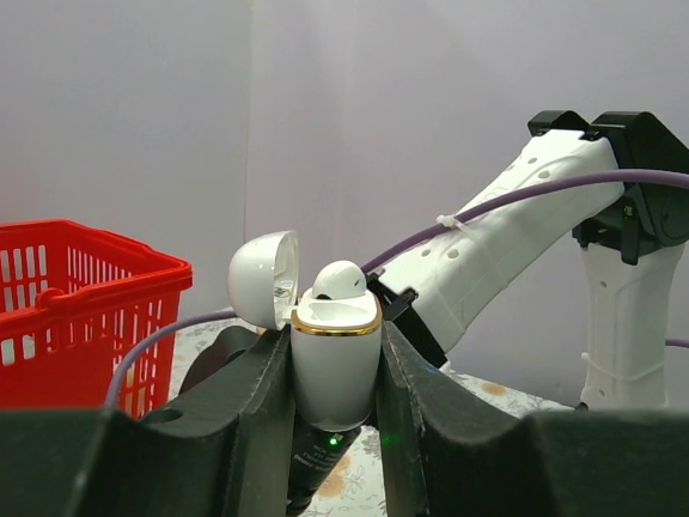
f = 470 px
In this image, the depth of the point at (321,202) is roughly 96.2cm.
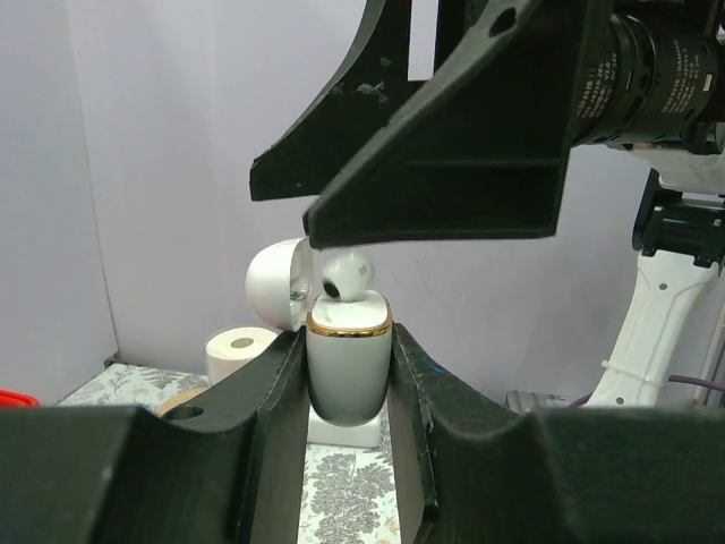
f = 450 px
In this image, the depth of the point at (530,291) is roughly 69.0cm.
